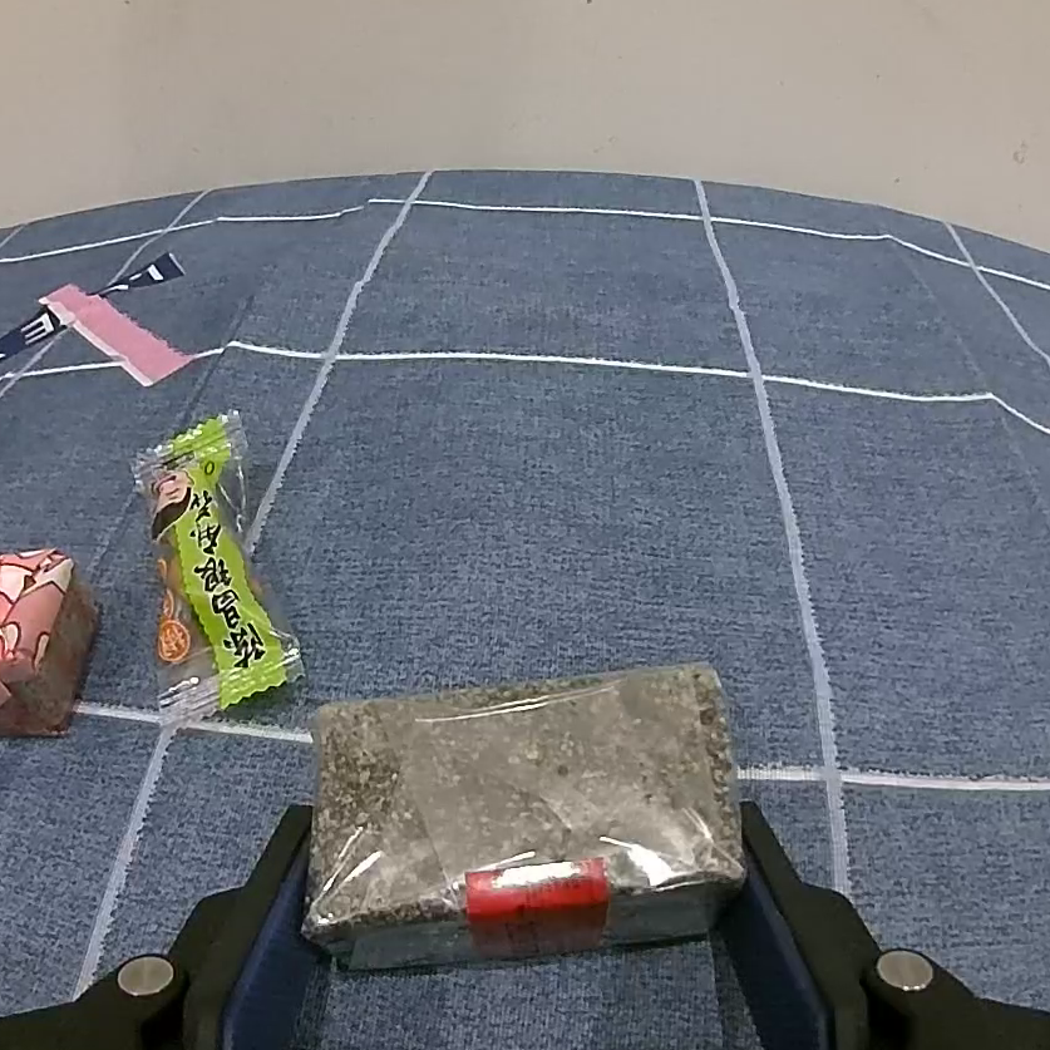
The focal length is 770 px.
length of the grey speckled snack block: 5.7 centimeters
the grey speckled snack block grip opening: 3.9 centimeters
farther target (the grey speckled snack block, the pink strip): the pink strip
